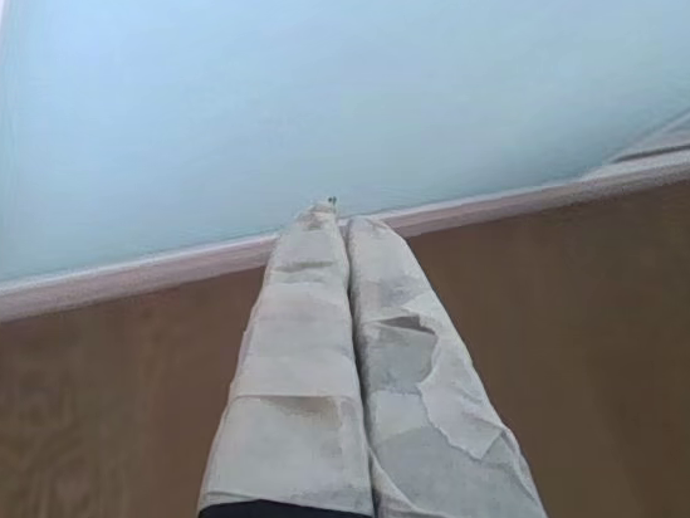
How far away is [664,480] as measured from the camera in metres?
1.215

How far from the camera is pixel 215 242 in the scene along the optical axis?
876mm

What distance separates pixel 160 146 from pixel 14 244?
6.76 inches

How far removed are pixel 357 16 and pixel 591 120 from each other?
57.1 centimetres

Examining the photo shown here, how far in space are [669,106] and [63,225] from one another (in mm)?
808

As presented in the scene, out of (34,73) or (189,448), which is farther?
(189,448)

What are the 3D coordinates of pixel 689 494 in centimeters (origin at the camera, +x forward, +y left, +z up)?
(122.7, -49.9, -34.5)

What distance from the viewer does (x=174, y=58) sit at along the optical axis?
0.479 metres

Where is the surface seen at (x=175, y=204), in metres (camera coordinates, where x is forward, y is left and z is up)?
(0.712, 0.151, 0.048)

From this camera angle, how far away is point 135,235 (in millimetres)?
746

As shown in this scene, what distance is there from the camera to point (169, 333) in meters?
0.900

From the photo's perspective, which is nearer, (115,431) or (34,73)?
(34,73)

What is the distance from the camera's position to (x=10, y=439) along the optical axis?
780mm

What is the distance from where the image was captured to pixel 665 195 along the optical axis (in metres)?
1.443

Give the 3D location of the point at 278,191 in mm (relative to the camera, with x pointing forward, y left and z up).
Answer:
(781, 65, 64)

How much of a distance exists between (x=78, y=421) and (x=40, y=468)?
60 millimetres

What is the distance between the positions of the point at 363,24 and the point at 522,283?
0.737m

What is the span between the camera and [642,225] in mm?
1382

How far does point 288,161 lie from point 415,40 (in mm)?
176

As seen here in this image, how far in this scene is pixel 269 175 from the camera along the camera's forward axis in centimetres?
73.5
